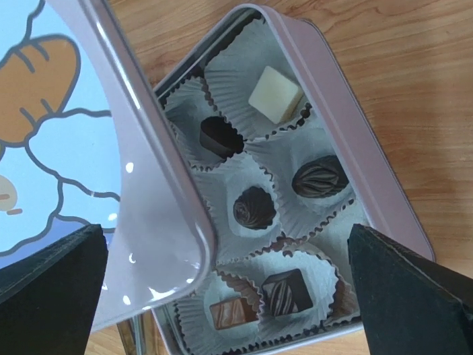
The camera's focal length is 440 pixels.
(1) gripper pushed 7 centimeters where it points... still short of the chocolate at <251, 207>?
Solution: yes
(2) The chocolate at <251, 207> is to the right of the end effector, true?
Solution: yes
